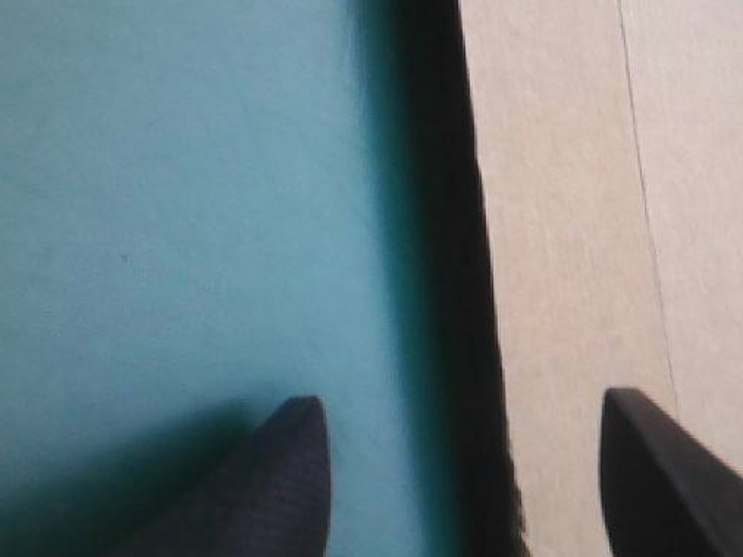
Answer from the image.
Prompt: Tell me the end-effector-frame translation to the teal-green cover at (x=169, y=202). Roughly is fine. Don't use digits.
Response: forty-seven millimetres to the left, thirty-eight millimetres up, eleven millimetres forward

